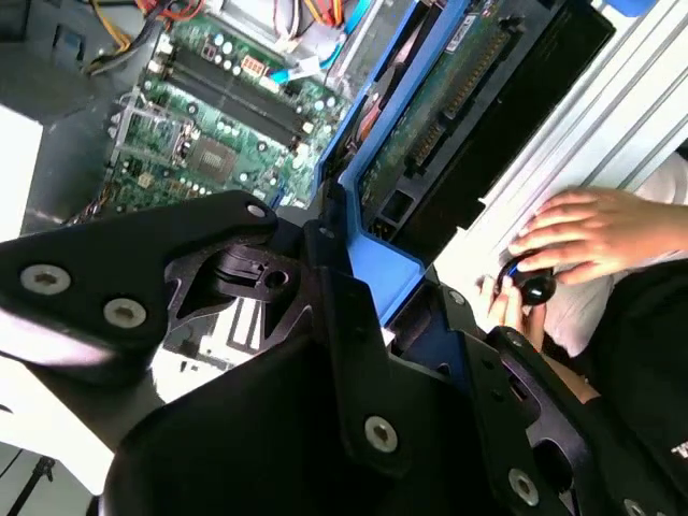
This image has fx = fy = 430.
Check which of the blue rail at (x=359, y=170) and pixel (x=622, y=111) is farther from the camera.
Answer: pixel (x=622, y=111)
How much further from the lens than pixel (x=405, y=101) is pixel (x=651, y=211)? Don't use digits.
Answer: thirty-two centimetres
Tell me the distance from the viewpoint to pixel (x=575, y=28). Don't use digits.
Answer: eleven centimetres
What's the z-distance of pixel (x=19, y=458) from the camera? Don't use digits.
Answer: one hundred thirty-one centimetres
